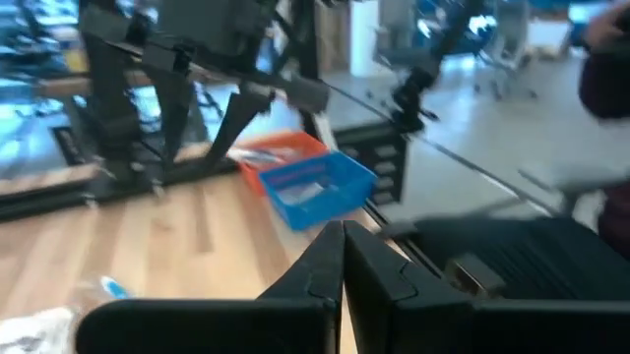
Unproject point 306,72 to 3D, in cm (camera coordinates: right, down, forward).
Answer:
(-1.9, -19.9, 58.9)

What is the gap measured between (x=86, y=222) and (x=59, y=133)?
81.25 inches

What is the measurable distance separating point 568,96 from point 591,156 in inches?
66.14

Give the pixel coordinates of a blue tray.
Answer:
(315, 187)

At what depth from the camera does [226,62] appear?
0.764 ft

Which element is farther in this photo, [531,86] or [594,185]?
[531,86]

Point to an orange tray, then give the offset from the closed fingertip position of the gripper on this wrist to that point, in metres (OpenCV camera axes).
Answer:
(276,152), offset (-0.086, -0.069, 0.480)

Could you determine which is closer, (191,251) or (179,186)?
(191,251)

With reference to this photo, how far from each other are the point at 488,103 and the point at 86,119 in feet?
12.94

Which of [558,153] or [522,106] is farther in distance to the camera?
[522,106]

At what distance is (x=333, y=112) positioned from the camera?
330.2 cm

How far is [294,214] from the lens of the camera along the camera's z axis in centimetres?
44.6

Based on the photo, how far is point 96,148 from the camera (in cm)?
52.4

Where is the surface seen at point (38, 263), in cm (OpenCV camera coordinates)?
(-38.1, 11.4, 43.2)

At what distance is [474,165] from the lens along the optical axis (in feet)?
7.77

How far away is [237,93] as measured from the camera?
0.24 m

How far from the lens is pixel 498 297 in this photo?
0.983 feet

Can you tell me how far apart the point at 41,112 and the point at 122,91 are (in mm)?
4351

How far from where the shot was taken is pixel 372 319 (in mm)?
71
